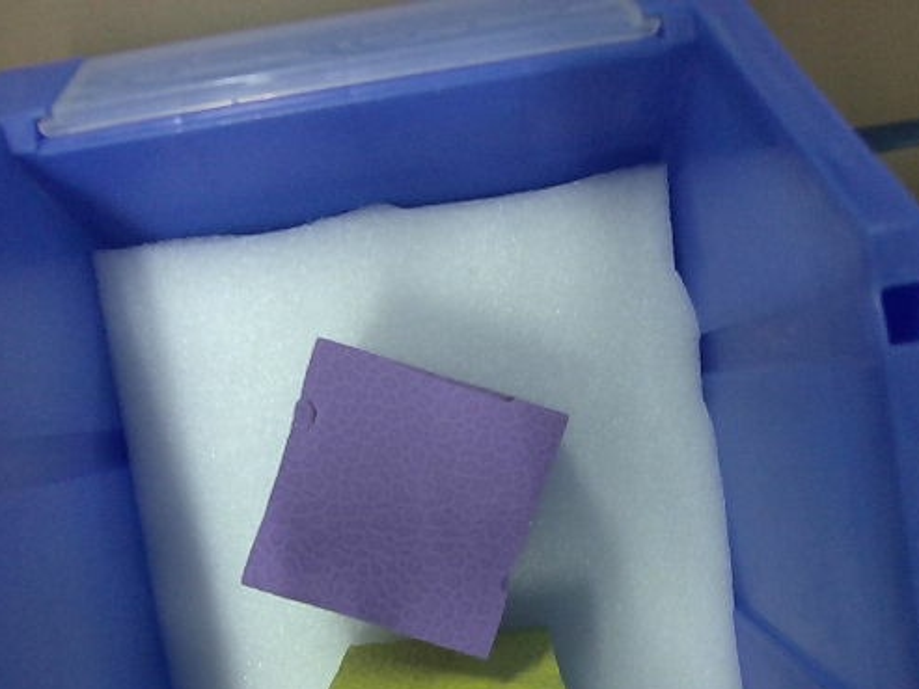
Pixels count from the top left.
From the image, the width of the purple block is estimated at 6 centimetres.
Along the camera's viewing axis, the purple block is 20 centimetres out.
